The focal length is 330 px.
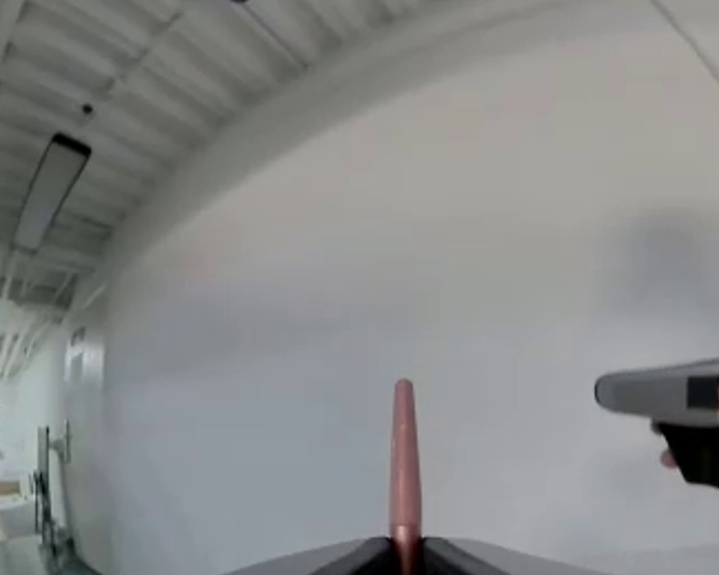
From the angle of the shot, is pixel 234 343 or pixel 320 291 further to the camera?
pixel 234 343

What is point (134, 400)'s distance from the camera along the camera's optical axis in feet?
5.37

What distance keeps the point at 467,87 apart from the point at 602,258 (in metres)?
0.63

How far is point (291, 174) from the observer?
1227 mm

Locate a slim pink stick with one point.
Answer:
(404, 473)

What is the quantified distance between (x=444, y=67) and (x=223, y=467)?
153.8 centimetres

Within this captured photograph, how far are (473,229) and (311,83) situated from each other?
37.13 inches

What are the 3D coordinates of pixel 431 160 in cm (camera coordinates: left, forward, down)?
(-18.5, 89.9, -34.7)

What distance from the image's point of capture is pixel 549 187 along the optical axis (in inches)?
27.43

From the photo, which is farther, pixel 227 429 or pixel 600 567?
pixel 227 429

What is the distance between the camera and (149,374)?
1.56m

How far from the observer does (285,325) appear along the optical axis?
1050 mm

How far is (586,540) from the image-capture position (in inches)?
17.17

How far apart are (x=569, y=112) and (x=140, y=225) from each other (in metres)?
2.02

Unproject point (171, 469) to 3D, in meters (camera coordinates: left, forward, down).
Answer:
(0.890, 1.299, 0.776)

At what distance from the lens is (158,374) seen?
4.930 ft

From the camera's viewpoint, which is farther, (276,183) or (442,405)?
(276,183)

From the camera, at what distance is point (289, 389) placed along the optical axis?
97.6 cm
